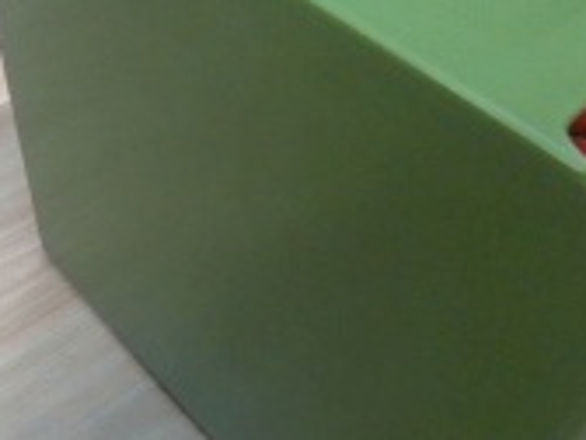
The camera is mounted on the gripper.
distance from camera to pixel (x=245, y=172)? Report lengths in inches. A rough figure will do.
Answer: 5 in
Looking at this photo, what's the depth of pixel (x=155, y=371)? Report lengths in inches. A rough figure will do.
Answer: 8 in
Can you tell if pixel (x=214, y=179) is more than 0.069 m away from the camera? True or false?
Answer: True
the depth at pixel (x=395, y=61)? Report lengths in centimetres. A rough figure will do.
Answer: 8 cm
